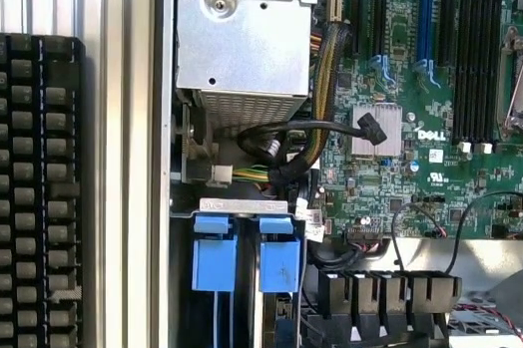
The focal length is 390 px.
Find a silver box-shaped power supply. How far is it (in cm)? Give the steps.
Location: (242, 27)
Endpoints: (178, 56), (308, 56)
Apparent size = 308 - 178 = 130 px
True size ~ 6.1 cm
Distance = focal length * true size / apparent size = 390 * 6.1 / 130 = 18.3 cm
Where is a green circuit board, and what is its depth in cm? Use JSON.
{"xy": [365, 187], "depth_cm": 34.9}
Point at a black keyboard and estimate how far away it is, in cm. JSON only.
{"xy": [20, 80], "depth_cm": 29.4}
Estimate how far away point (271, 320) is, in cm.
20.9
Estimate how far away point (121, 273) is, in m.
0.34
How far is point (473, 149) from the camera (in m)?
0.34
